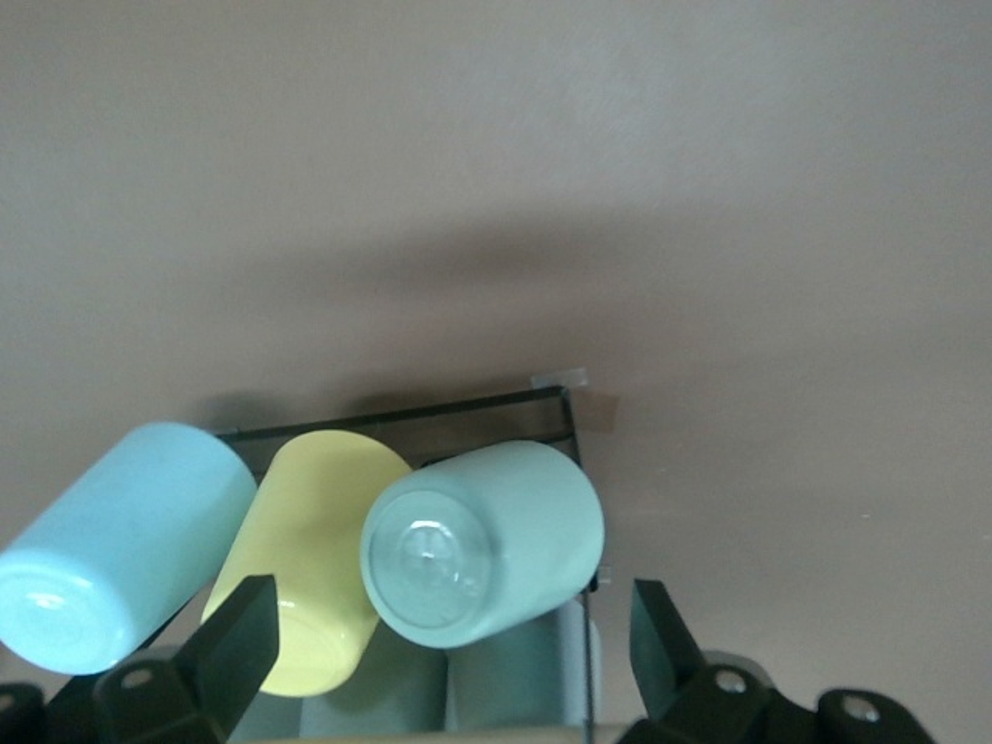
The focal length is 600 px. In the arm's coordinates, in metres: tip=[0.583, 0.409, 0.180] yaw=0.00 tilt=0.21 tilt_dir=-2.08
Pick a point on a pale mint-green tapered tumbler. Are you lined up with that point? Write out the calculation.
Pale mint-green tapered tumbler: at (481, 541)
Going straight down, the gripper lands at: (475, 533)
Error right in the image ≈ 0.002 m
Error up in the image ≈ -0.003 m
Image right, in the arm's axes = (cos(yaw), sin(yaw)) = (cos(0.00), sin(0.00)) = (1.000, 0.000)
Image up, in the arm's axes = (-sin(yaw), cos(yaw)) = (0.000, 1.000)
Move = error right × image right + error up × image up = 0.002 × (1.000, 0.000) + (-0.003) × (0.000, 1.000) = (0.002, -0.003) m
Target = tip + move = (0.583, 0.409) + (0.002, -0.003) = (0.585, 0.406) m
Length of the move = √(0.002² + (-0.003)²) = 0.004 m
Lined up (within 0.02 m)? 0.004 < 0.02, so yes
